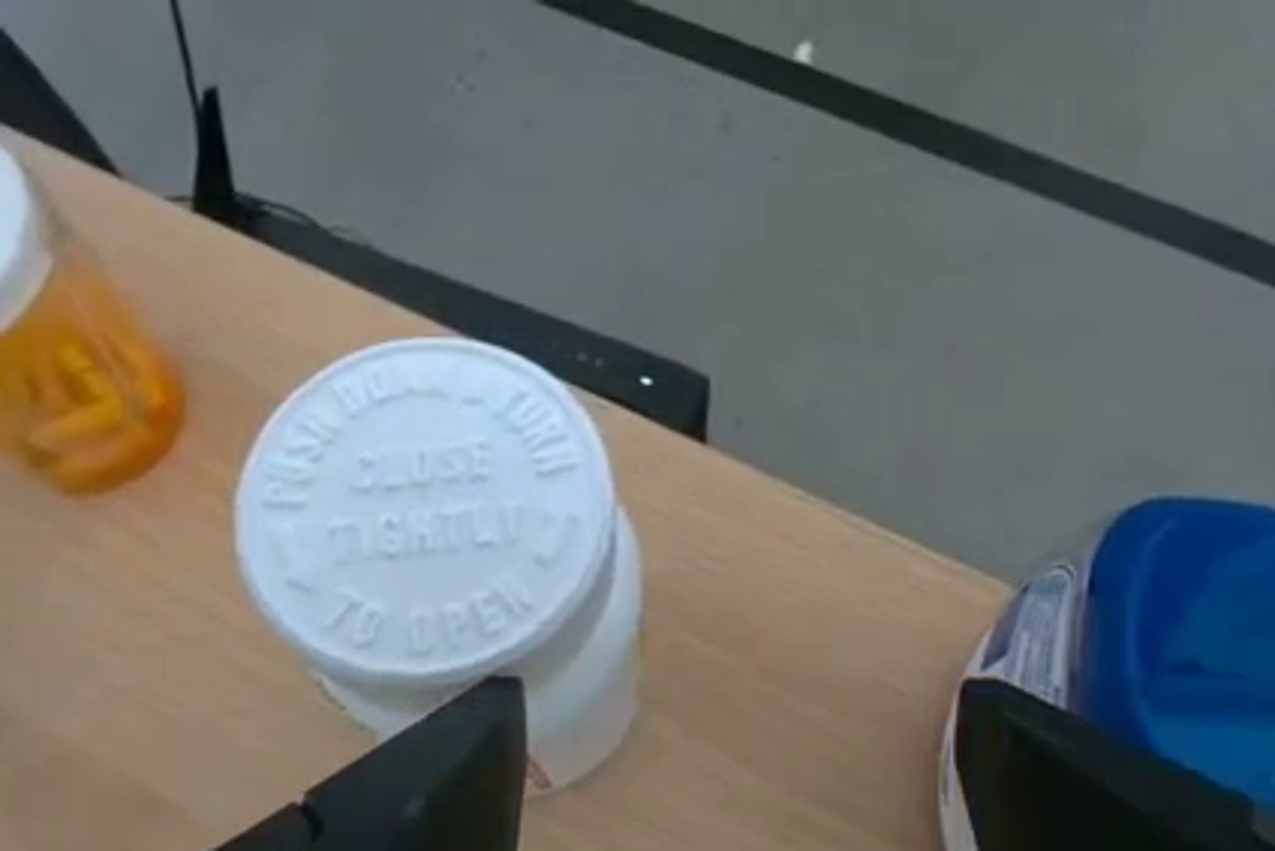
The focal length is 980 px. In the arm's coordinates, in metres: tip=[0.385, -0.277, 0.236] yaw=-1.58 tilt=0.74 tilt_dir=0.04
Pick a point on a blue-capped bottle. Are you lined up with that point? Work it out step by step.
Blue-capped bottle: at (1240, 693)
Going straight down, the gripper lands at: (734, 805)
Offset right in the image ≈ 0.055 m
Offset up in the image ≈ 0.003 m
Image right, in the arm's axes = (cos(yaw), sin(yaw)) = (cos(-1.58), sin(-1.58)) = (-0.009, -1.000)
Image up, in the arm's axes = (-sin(yaw), cos(yaw)) = (1.000, -0.009)
Move = offset right × image right + offset up × image up = 0.055 × (-0.009, -1.000) + 0.003 × (1.000, -0.009) = (0.003, -0.055) m
Goal = tip + move = (0.385, -0.277) + (0.003, -0.055) = (0.388, -0.332) m
Distance to move = √(0.003² + (-0.055)²) = 0.055 m
Lined up (within 0.02 m)? 0.055 ≥ 0.02, so no
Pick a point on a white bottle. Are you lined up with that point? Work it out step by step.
White bottle: at (428, 542)
Going straight down, the gripper lands at: (734, 805)
Offset right in the image ≈ -0.036 m
Offset up in the image ≈ 0.018 m
Image right, in the arm's axes = (cos(yaw), sin(yaw)) = (cos(-1.58), sin(-1.58)) = (-0.009, -1.000)
Image up, in the arm's axes = (-sin(yaw), cos(yaw)) = (1.000, -0.009)
Move = offset right × image right + offset up × image up = -0.036 × (-0.009, -1.000) + 0.018 × (1.000, -0.009) = (0.018, 0.036) m
Goal = tip + move = (0.385, -0.277) + (0.018, 0.036) = (0.403, -0.241) m
Distance to move = √(0.018² + 0.036²) = 0.040 m
Lined up (within 0.02 m)? 0.040 ≥ 0.02, so no
